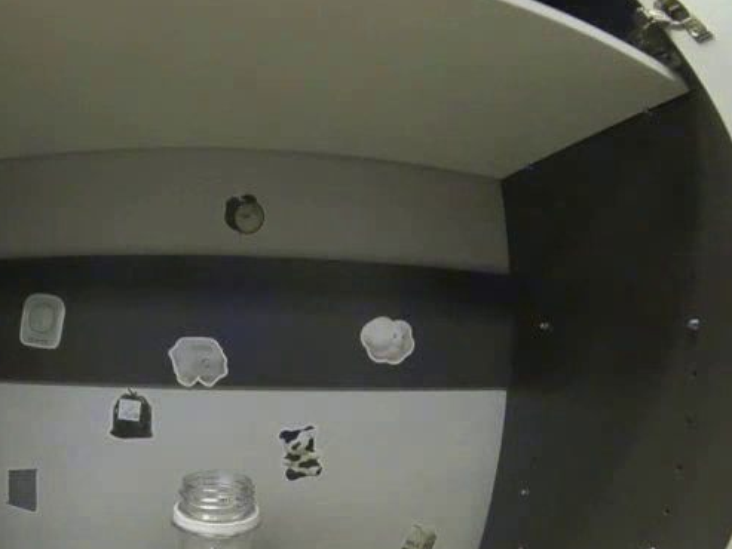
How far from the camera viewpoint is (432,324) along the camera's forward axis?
0.387 m

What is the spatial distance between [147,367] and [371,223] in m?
0.219

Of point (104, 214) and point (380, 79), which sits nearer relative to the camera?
point (380, 79)

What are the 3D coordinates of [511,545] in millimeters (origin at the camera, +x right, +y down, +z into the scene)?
(149, 248, 342)

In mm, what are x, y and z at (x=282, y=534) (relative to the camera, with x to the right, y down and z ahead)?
(-55, 239, 329)

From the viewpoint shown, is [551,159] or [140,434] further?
[551,159]

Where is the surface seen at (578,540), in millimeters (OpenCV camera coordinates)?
(173, 194, 271)

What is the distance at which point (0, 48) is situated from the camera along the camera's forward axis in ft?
0.587

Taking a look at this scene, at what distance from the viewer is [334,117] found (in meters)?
0.334

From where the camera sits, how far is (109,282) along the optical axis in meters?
0.317

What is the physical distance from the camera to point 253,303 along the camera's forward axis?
0.348 m

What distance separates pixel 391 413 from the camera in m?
0.365

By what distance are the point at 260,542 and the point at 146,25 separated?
421 mm

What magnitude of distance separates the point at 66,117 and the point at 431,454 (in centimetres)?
41.3

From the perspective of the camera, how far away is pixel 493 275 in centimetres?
41.2

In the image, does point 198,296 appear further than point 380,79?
Yes

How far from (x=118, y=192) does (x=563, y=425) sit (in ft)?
1.306

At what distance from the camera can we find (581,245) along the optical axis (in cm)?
34.0

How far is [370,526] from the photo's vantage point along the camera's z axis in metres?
0.352

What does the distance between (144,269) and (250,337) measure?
100mm

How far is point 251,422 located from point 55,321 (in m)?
0.177
